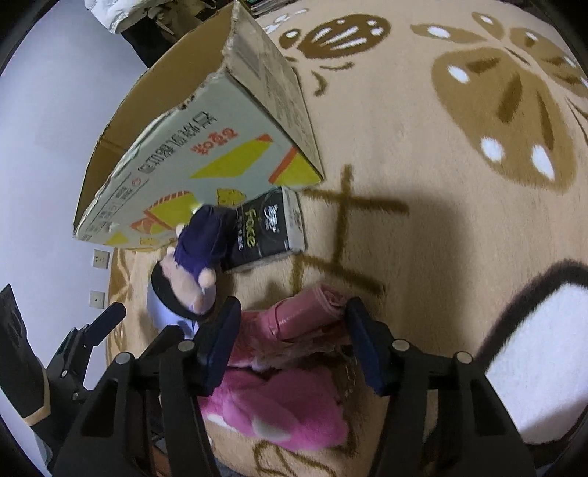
Estimate how far from the lens pixel column 219, row 302 is. 18.1 centimeters
Work out which of pixel column 128, row 208 and pixel column 179, row 130 is closer to the camera. Pixel column 179, row 130
Checking: how far is pixel column 141, row 336 from my camera right now? 22.6 centimeters
Distance from camera to pixel column 111, row 288 minus distance to pixel column 241, row 192: what is it? 17.3 centimeters
Determine whether pixel column 381, row 283 is located at a distance greater than 9 centimeters from the camera. Reply YES or NO. YES
If you stretched a string from pixel column 141, row 336 straight to pixel column 381, row 283, how long would it be? 28.2 centimeters
